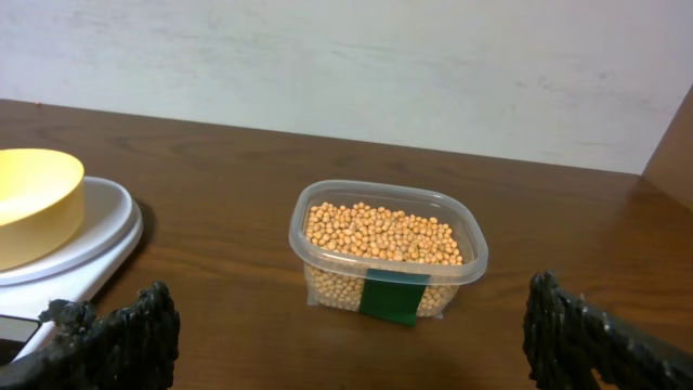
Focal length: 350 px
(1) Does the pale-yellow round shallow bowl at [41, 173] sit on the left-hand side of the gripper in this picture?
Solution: Yes.
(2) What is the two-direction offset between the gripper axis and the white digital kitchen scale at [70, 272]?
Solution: Aligning the claw with the white digital kitchen scale at [70, 272] in the tool frame takes 20.9 cm left and 9.4 cm down.
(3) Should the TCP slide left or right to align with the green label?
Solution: Hmm, right.
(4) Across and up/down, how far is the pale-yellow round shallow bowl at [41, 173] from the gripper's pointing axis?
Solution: Move the gripper 26.1 cm left and 3.8 cm down.
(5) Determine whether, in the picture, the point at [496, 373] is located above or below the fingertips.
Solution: The point at [496, 373] appears below the fingertips in the picture.
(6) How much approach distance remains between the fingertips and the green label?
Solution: I'd say 14.4 cm.
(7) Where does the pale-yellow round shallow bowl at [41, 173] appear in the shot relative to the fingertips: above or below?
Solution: In the shot, the pale-yellow round shallow bowl at [41, 173] is above the fingertips.
